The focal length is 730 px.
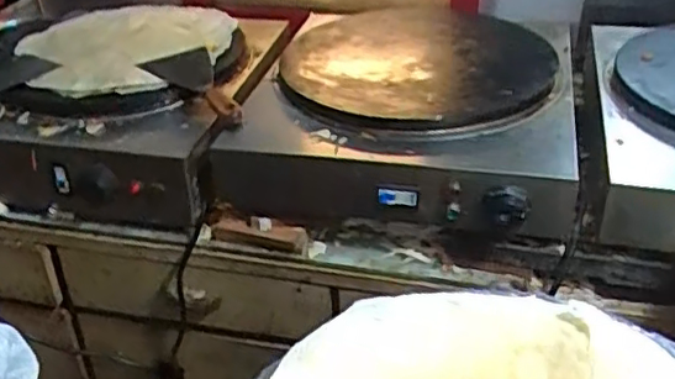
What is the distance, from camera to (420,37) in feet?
3.50

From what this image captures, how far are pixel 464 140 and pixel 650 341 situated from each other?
337 millimetres

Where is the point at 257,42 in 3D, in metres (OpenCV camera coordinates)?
(-0.133, -0.243, 1.194)

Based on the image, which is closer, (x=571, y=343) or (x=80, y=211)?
(x=571, y=343)

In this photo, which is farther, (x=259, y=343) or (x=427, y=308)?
(x=259, y=343)

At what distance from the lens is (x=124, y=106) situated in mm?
1003

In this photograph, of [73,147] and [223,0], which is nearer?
[73,147]

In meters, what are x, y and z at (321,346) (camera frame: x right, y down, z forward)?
(-0.013, 0.124, 0.576)

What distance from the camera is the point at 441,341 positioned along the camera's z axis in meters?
0.59

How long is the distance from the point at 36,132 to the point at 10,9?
1294 mm

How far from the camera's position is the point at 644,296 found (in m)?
0.84

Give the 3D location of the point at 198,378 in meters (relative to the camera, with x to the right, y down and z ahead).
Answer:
(-0.226, 0.306, 1.168)

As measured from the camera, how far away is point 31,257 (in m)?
1.04

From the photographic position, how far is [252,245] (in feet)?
3.13

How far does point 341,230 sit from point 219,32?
1.418 ft

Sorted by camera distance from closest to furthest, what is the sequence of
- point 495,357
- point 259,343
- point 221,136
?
point 495,357, point 221,136, point 259,343

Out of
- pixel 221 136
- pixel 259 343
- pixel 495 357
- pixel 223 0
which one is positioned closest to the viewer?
pixel 495 357

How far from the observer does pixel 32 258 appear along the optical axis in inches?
40.85

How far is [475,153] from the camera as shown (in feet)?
2.77

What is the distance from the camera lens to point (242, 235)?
0.96 m

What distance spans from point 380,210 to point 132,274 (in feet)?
1.24

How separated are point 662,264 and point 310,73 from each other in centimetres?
50.8

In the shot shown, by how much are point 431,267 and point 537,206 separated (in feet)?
0.53
